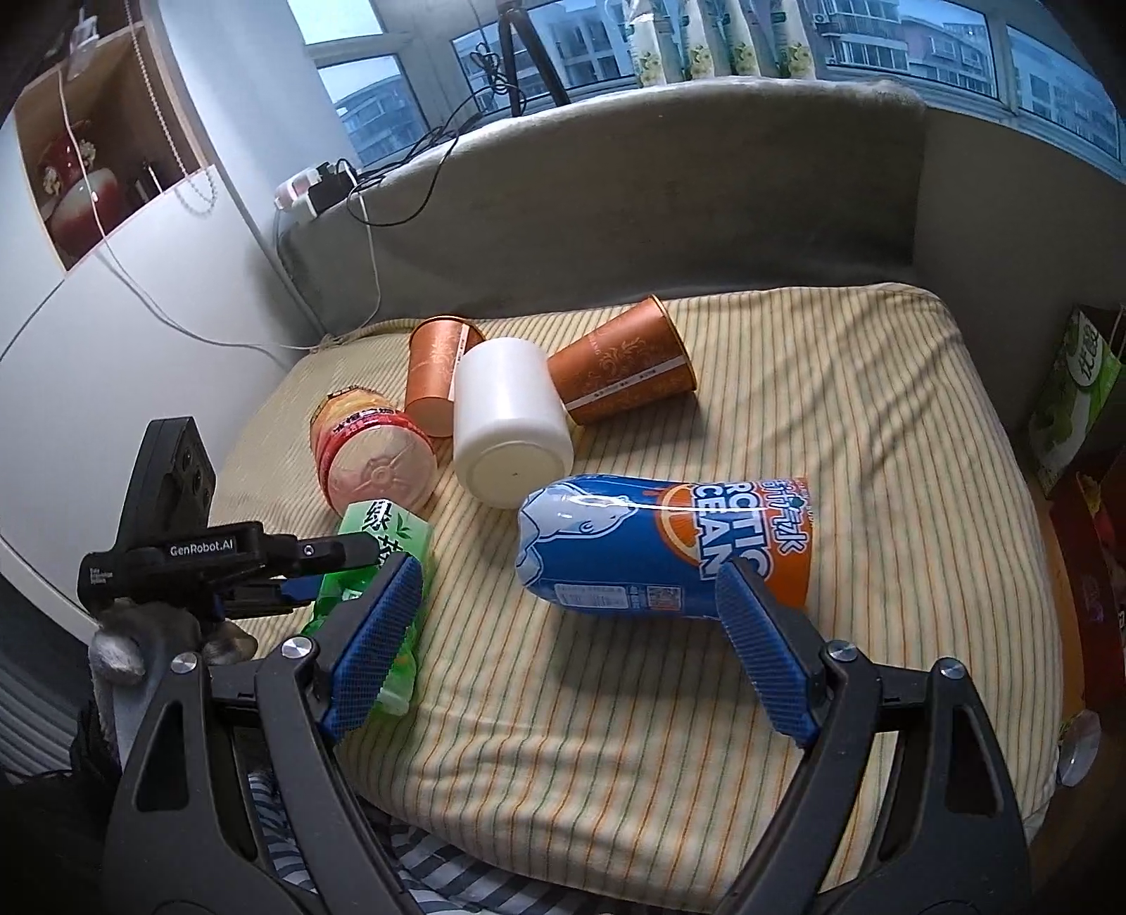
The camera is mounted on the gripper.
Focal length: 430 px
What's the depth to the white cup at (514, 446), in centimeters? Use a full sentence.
The white cup at (514, 446) is at a depth of 22.9 cm.

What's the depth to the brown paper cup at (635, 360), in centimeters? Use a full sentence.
The brown paper cup at (635, 360) is at a depth of 25.6 cm.

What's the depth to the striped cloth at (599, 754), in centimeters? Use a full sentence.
The striped cloth at (599, 754) is at a depth of 15.5 cm.

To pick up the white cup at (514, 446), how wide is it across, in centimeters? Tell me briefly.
In reality, the white cup at (514, 446) is 6.6 cm wide.

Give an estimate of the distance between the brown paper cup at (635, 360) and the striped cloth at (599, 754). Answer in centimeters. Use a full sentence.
The real-world distance between the brown paper cup at (635, 360) and the striped cloth at (599, 754) is approximately 21.6 cm.

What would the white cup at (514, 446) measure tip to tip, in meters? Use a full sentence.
Taking its longest dimension, the white cup at (514, 446) measures about 0.112 m.

